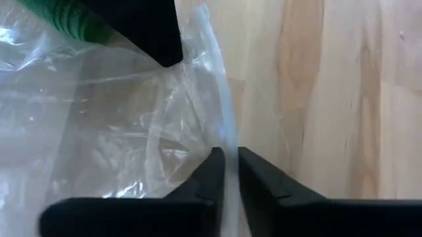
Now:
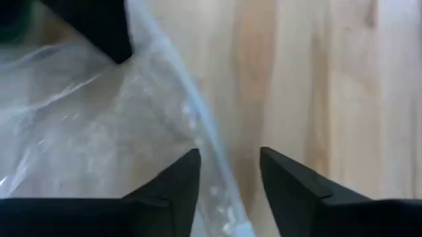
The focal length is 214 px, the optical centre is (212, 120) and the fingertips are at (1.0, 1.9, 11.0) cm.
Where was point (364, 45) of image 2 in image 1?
[419, 54]
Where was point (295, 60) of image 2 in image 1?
[341, 68]
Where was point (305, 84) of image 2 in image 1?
[351, 93]
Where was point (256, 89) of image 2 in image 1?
[298, 96]
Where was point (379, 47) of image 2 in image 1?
out of view
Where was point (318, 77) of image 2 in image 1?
[366, 86]
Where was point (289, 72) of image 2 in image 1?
[334, 80]
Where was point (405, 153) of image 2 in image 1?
out of view
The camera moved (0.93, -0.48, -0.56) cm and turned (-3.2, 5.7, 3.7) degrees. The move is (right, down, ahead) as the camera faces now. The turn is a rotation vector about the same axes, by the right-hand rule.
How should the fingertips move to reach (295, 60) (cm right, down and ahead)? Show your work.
Match in image 1: (341, 68)
Lens distortion: small
Corrected for the turn = (341, 68) rotated by (3.2, -5.7, -3.7) degrees = (312, 51)
Disparity in x = 312 - 295 = 17 px
Pixels from centre = 312 - 212 = 100 px
Depth = (focal length * move right - pixels from centre * move ahead) / disparity = (214 * 0.93 - 100 * (-0.56)) / 17 = (199.02 - (-56)) / 17 = 255.02 / 17 = 15.0 cm
Right of the camera = (x - centre x) * depth / focal length = (295 - 212) * 15.0 / 214 = 5.8 cm
Down from the camera = (y - centre y) * depth / focal length = (60 - 120) * 15.0 / 214 = -4.2 cm
Offset = (right, down, depth) - fingertips = (5.8, -4.2, 15.0) - (1.0, 1.9, 11.0) = (4.8, -6.1, 4.0) cm
Between the fingers? no
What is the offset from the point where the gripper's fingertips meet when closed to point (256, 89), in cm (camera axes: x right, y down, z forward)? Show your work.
Match in image 1: (298, 96)
Lens distortion: small
Corrected for the turn = (298, 96) rotated by (3.2, -5.7, -3.7) degrees = (273, 80)
Disparity in x = 273 - 256 = 17 px
Pixels from centre = 273 - 212 = 61 px
Depth = (focal length * move right - pixels from centre * move ahead) / disparity = (214 * 0.93 - 61 * (-0.56)) / 17 = (199.02 - (-34.16)) / 17 = 233.18 / 17 = 13.7 cm
Right of the camera = (x - centre x) * depth / focal length = (256 - 212) * 13.7 / 214 = 2.8 cm
Down from the camera = (y - centre y) * depth / focal length = (89 - 120) * 13.7 / 214 = -2.0 cm
Offset = (right, down, depth) - fingertips = (2.8, -2.0, 13.7) - (1.0, 1.9, 11.0) = (1.8, -3.9, 2.7) cm
Between the fingers? no
